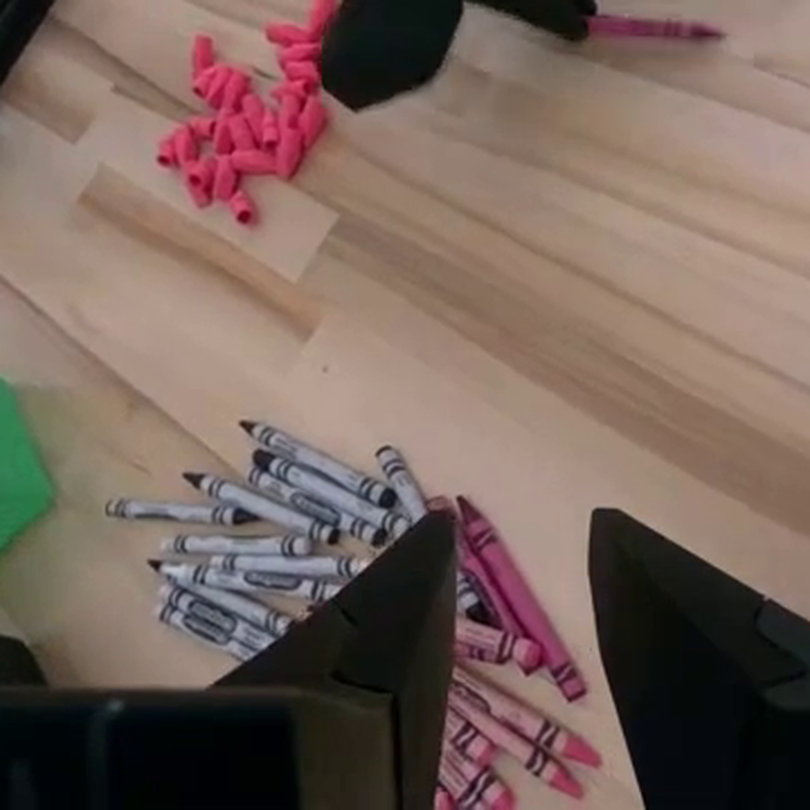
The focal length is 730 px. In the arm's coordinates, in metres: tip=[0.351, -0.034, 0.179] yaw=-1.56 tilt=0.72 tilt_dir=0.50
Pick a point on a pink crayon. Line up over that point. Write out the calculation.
Pink crayon: at (478, 689)
Going straight down, the gripper lands at: (677, 580)
Offset right in the picture: about -0.076 m
Offset up in the picture: about -0.041 m
Picture right, in the arm's axes = (cos(yaw), sin(yaw)) = (cos(-1.56), sin(-1.56)) = (0.011, -1.000)
Picture up, in the arm's axes = (-sin(yaw), cos(yaw)) = (1.000, 0.011)
Move = offset right * picture right + offset up * picture up = -0.076 * (0.011, -1.000) + (-0.041) * (1.000, 0.011) = (-0.042, 0.076) m
Target = tip + move = (0.351, -0.034) + (-0.042, 0.076) = (0.309, 0.042) m
Distance to move = sqrt((-0.042)^2 + 0.076^2) = 0.087 m
Already lined up (within 0.02 m)? 0.087 >= 0.02, so no
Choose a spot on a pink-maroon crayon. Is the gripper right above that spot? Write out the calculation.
Pink-maroon crayon: at (482, 541)
Going straight down, the gripper lands at: (677, 580)
Offset right in the picture: about -0.075 m
Offset up in the picture: about 0.017 m
Picture right, in the arm's axes = (cos(yaw), sin(yaw)) = (cos(-1.56), sin(-1.56)) = (0.011, -1.000)
Picture up, in the arm's axes = (-sin(yaw), cos(yaw)) = (1.000, 0.011)
Move = offset right * picture right + offset up * picture up = -0.075 * (0.011, -1.000) + 0.017 * (1.000, 0.011) = (0.016, 0.075) m
Target = tip + move = (0.351, -0.034) + (0.016, 0.075) = (0.367, 0.041) m
Distance to move = sqrt(0.016^2 + 0.075^2) = 0.077 m
Lined up (within 0.02 m)? 0.077 >= 0.02, so no
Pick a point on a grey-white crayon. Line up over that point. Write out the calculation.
Grey-white crayon: at (273, 439)
Going straight down, the gripper lands at: (677, 580)
Offset right in the picture: about -0.178 m
Offset up in the picture: about 0.066 m
Picture right, in the arm's axes = (cos(yaw), sin(yaw)) = (cos(-1.56), sin(-1.56)) = (0.011, -1.000)
Picture up, in the arm's axes = (-sin(yaw), cos(yaw)) = (1.000, 0.011)
Move = offset right * picture right + offset up * picture up = -0.178 * (0.011, -1.000) + 0.066 * (1.000, 0.011) = (0.064, 0.179) m
Target = tip + move = (0.351, -0.034) + (0.064, 0.179) = (0.415, 0.145) m
Distance to move = sqrt(0.064^2 + 0.179^2) = 0.190 m
Already lined up (within 0.02 m)? 0.190 >= 0.02, so no
